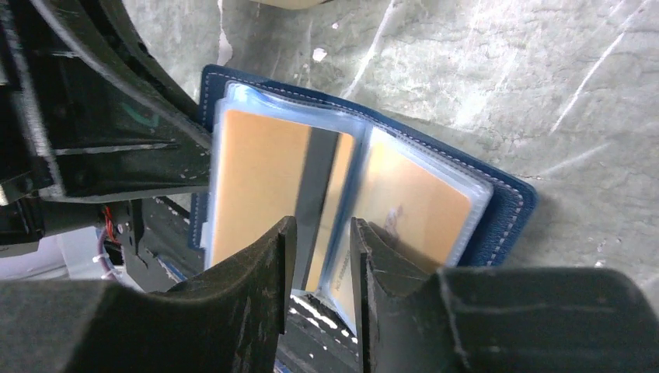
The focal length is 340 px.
- What is the Euclidean distance between the spot at (229, 59) and the spot at (173, 258)? (Unit: m)
= 0.198
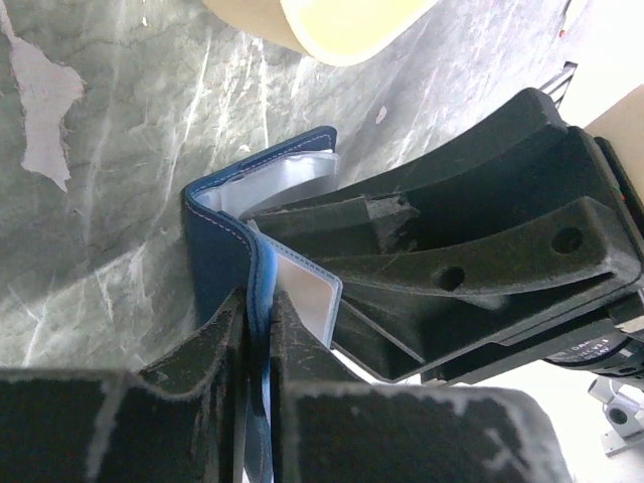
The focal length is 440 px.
- What is the Euclidean distance between the spot at (588, 272) and the spot at (357, 225)? (Unit: m)
= 0.082
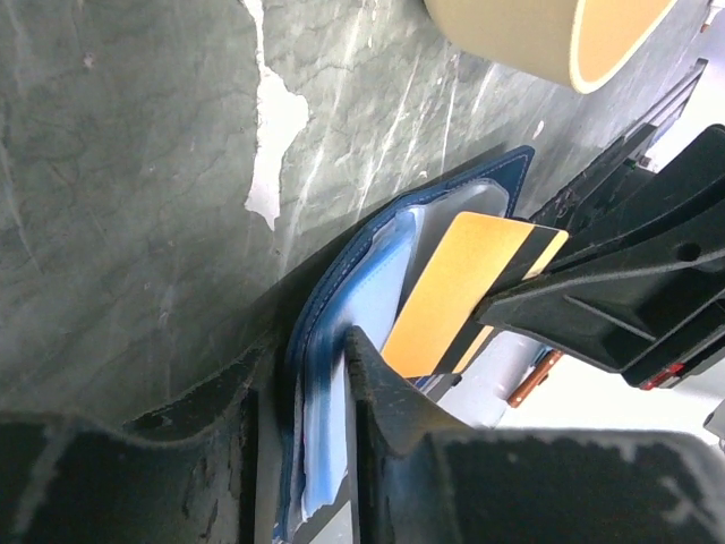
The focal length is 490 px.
- What is the Euclidean distance between the spot at (293, 118) and the spot at (491, 105)? (Unit: m)
= 0.105
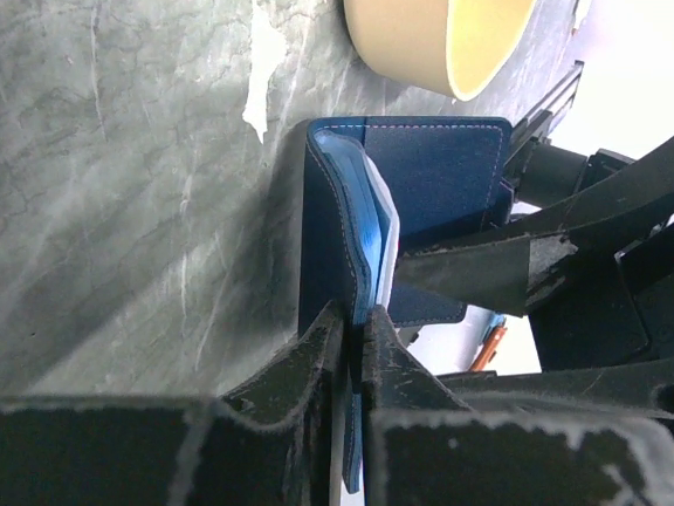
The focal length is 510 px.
- What is the Euclidean distance between the spot at (451, 137) and the spot at (155, 241)? (Unit: m)
= 0.107
